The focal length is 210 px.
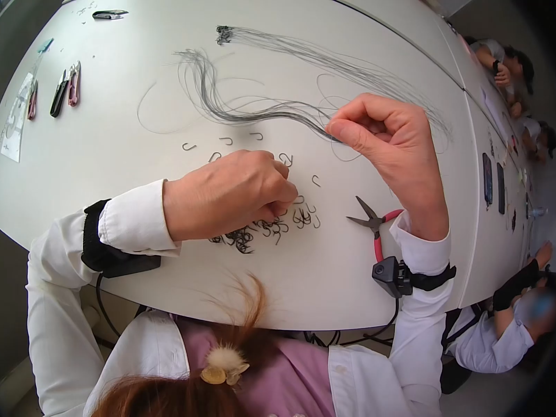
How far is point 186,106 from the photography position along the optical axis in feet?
0.700

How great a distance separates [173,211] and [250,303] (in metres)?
0.145

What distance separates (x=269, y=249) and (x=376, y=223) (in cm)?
14.3

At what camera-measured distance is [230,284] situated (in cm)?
22.2

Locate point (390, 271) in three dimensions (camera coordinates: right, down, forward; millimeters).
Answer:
(130, 71, 213)

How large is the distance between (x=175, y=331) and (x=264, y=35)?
401 mm

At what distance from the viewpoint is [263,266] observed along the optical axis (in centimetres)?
23.1

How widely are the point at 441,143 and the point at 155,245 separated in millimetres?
473

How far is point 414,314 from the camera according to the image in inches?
9.06

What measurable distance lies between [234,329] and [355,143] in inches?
8.34

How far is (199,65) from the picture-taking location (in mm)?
215

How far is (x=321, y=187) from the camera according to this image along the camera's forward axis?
0.816ft

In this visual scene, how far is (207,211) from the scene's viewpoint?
0.139 meters

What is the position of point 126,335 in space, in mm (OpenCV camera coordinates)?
(-151, 134, 150)

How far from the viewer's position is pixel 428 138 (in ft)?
0.386

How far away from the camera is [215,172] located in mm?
150

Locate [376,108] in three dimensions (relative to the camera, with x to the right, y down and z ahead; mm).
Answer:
(73, -71, 130)
